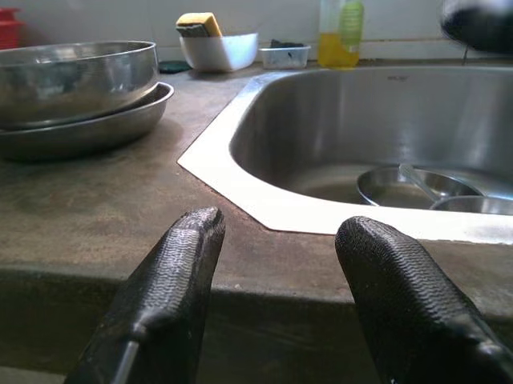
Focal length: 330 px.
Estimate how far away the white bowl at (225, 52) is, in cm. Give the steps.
Actual size ~ 12.0 cm
Endpoints: (184, 55), (256, 51)
Apparent size = sqrt((256 - 184)**2 + (55 - 51)**2) = 72 px
Depth = focal length * actual size / apparent size = 330 * 12.0 / 72 = 55.0 cm
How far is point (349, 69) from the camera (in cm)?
54.0
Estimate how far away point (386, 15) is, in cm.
55.3
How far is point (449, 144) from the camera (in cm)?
56.1
